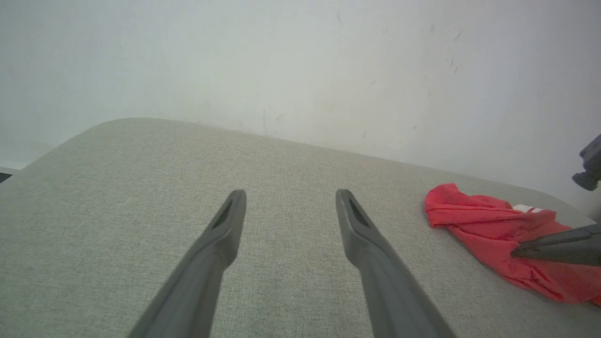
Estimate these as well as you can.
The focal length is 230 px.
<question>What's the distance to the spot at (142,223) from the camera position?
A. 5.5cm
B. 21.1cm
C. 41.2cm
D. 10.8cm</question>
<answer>B</answer>
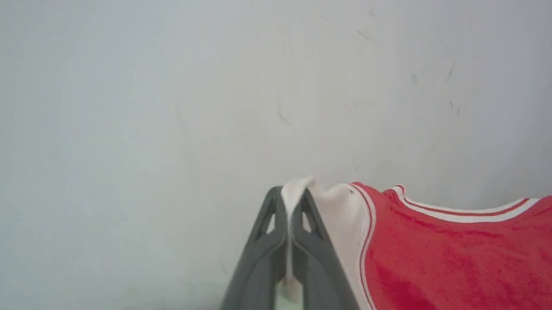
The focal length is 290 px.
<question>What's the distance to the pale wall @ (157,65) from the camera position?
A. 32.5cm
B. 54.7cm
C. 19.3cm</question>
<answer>A</answer>
